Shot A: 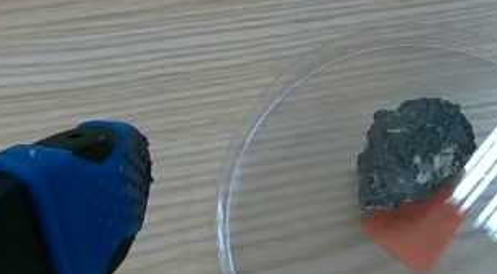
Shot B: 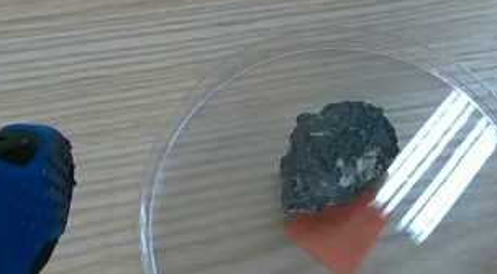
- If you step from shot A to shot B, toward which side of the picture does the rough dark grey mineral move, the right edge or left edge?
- Left edge.
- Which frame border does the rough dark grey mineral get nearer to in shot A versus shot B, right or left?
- Right.
